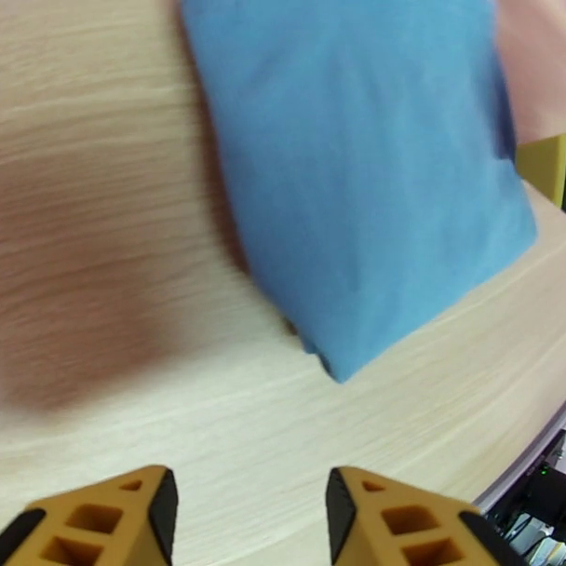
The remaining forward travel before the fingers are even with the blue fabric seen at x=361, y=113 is 7.7 centimetres.
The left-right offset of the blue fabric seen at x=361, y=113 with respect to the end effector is 3.8 centimetres right.
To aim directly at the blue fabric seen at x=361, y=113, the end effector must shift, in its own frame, up.
